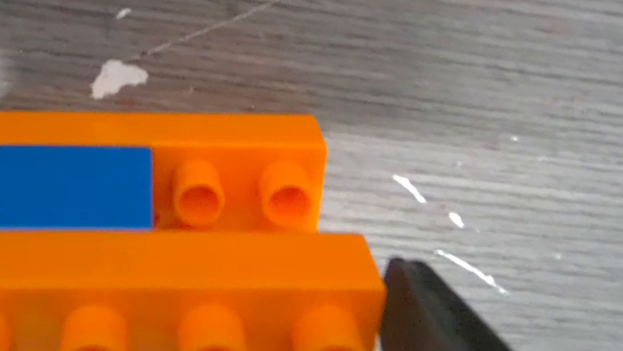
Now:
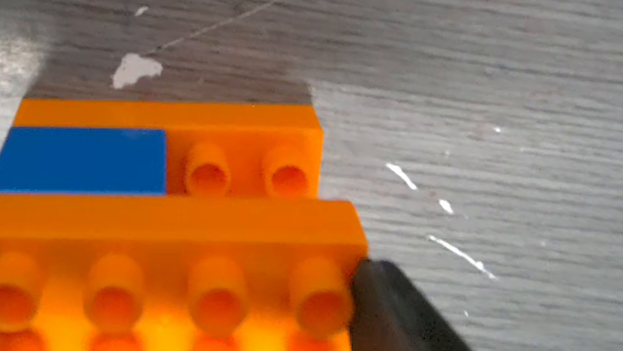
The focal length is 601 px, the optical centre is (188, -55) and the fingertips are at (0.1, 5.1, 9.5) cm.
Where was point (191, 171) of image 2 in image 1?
[181, 193]
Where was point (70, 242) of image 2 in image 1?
[42, 292]
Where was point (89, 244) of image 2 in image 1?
[64, 294]
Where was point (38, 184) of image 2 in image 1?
[6, 218]
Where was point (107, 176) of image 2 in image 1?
[85, 207]
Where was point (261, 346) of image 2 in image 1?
out of view
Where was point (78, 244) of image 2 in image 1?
[51, 294]
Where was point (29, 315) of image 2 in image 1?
out of view
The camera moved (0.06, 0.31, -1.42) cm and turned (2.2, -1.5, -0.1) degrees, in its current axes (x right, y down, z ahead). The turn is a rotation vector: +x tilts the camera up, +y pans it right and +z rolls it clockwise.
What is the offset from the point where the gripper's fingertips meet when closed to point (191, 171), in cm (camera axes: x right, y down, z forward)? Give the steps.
In image 1: (181, 193)
Lens distortion: small
With the camera's turn undone = (181, 193) rotated by (-2.2, 1.5, 0.1) degrees = (196, 220)
Disparity in y = 220 - 171 = 49 px
Pixels from centre = 220 - (-55) = 275 px
Depth = (focal length * move down - pixels from centre * move ahead) / disparity = (601 * 0.31 - 275 * (-1.42)) / 49 = (186.31 - (-390.5)) / 49 = 576.81 / 49 = 11.8 cm
Right of the camera ~ 0.1 cm
Down from the camera ~ 4.1 cm
Offset = (right, down, depth) - fingertips = (0.1, 4.1, 11.8) - (0.1, 5.1, 9.5) = (0.0, -1.0, 2.3) cm
Between the fingers? no
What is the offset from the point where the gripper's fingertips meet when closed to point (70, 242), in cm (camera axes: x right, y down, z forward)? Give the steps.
In image 1: (42, 292)
Lens distortion: small
With the camera's turn undone = (42, 292) rotated by (-2.2, 1.5, 0.1) degrees = (55, 321)
Disparity in y = 321 - 242 = 79 px
Pixels from centre = 321 - (-55) = 376 px
Depth = (focal length * move down - pixels from centre * move ahead) / disparity = (601 * 0.31 - 376 * (-1.42)) / 79 = (186.31 - (-533.92)) / 79 = 720.23 / 79 = 9.1 cm
Right of the camera ~ -1.8 cm
Down from the camera ~ 4.2 cm
Offset = (right, down, depth) - fingertips = (-1.8, 4.2, 9.1) - (0.1, 5.1, 9.5) = (-1.9, -0.9, -0.4) cm
Between the fingers? yes
